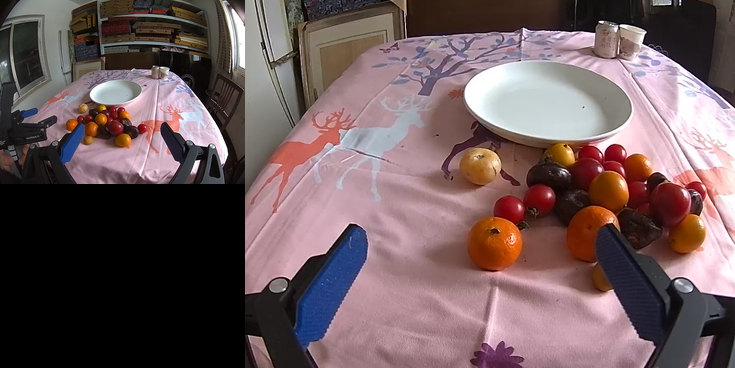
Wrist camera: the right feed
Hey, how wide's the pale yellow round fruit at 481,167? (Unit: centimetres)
Something like 4.5 cm.

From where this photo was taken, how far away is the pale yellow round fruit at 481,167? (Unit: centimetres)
It's roughly 28.9 cm from the lens.

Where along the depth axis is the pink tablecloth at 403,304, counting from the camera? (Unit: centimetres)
The camera is 18.7 cm from the pink tablecloth at 403,304.

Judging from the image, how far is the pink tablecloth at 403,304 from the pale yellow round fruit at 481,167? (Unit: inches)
Around 6.2 in.

